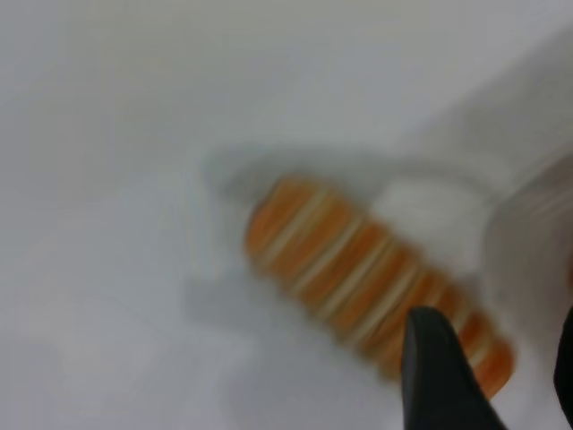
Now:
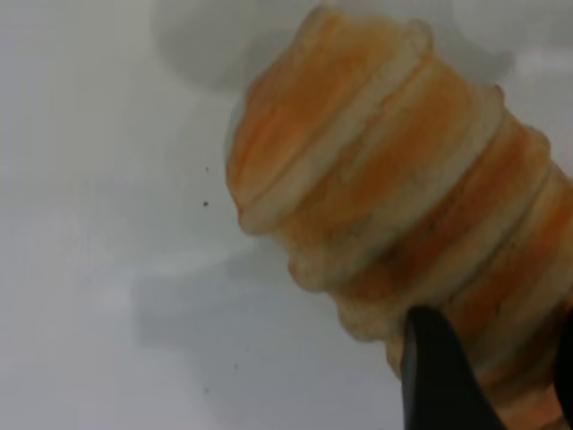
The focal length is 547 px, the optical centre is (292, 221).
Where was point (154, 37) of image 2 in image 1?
[208, 191]
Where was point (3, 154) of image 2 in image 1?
[127, 254]
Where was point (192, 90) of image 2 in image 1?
[227, 216]
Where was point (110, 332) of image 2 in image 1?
[181, 355]
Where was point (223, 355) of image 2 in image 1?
[246, 367]
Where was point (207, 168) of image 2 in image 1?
[235, 257]
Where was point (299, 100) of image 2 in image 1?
[278, 219]
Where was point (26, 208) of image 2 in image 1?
[137, 283]
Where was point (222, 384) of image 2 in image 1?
[246, 386]
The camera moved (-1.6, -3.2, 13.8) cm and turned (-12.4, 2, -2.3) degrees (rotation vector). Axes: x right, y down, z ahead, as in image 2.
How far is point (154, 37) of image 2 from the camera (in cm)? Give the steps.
In image 1: (208, 191)
Lens distortion: small
Corrected for the turn = (208, 191) rotated by (12.4, -2, 2.3) degrees = (189, 64)
Parallax in x = 189 − 154 = 35 px
Pixels from centre = 189 − 292 = -103 px
Depth = (focal length × move right − pixels from centre × move ahead) / parallax = (547 × (-1.6) − (-103) × 13.8) / 35 = (-875.2 − (-1421.4)) / 35 = 546.2 / 35 = 15.6 cm
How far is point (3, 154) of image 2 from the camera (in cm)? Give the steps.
In image 1: (127, 254)
Lens distortion: small
Corrected for the turn = (127, 254) rotated by (12.4, -2, 2.3) degrees = (105, 127)
Parallax in x = 105 − 3 = 102 px
Pixels from centre = 105 − 292 = -187 px
Depth = (focal length × move right − pixels from centre × move ahead) / parallax = (547 × (-1.6) − (-187) × 13.8) / 102 = (-875.2 − (-2580.6)) / 102 = 1705.4 / 102 = 16.7 cm
